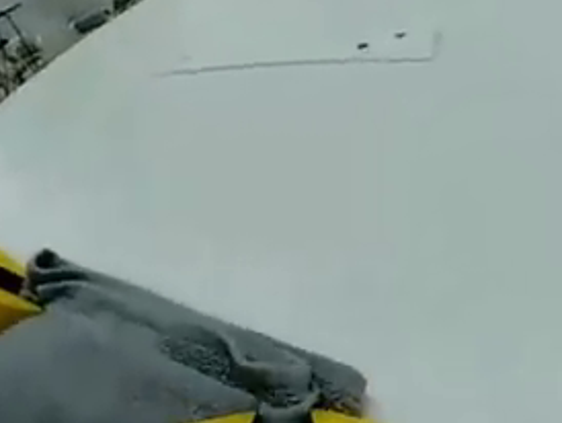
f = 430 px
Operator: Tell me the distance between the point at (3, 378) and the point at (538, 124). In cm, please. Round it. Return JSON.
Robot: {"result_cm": 29}
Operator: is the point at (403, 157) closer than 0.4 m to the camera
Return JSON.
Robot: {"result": true}
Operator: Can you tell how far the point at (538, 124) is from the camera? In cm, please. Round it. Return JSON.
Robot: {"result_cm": 21}
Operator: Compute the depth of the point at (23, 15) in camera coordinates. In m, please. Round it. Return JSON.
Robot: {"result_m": 3.77}
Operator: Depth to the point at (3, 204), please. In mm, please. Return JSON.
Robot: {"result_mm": 339}
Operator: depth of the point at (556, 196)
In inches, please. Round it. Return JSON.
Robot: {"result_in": 7}
